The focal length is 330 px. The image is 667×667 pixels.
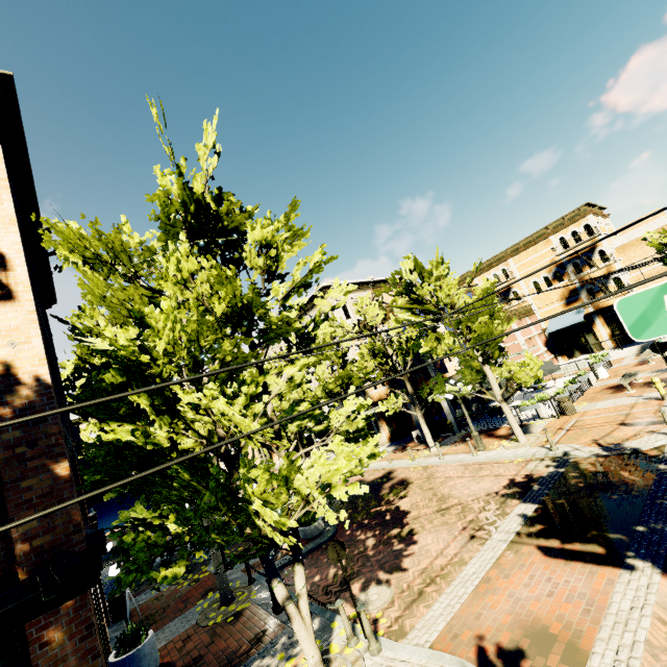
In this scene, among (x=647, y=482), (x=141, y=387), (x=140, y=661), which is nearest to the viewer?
(x=141, y=387)

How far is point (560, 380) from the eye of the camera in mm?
25906

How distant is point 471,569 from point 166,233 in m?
10.5

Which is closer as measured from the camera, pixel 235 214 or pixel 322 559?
pixel 235 214

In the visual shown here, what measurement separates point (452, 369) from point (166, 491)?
62.5 feet

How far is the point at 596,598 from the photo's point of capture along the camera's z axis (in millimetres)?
6152

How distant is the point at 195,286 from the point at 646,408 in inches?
708

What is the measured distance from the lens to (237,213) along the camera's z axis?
26.1 ft

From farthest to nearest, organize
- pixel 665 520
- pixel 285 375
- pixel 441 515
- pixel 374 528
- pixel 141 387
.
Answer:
pixel 285 375, pixel 374 528, pixel 441 515, pixel 665 520, pixel 141 387

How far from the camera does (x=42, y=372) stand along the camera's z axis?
611cm

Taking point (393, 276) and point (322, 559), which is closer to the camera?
point (322, 559)

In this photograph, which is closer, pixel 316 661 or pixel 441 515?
pixel 316 661

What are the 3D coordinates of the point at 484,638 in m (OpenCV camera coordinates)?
(2.81, 5.68, 6.22)

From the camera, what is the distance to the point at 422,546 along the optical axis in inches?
400

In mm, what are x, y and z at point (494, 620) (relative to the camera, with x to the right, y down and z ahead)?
(3148, 5613, 6520)

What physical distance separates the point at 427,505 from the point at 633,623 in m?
7.77

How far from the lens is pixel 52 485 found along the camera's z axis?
5.66m

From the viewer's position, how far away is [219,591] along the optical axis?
10.9 metres

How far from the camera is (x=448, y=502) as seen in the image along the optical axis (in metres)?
12.5

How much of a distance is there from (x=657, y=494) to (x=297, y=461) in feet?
29.9

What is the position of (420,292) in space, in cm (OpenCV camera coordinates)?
(415, -196, 1591)

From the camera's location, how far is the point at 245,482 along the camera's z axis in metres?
8.09

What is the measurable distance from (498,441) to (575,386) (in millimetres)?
5995
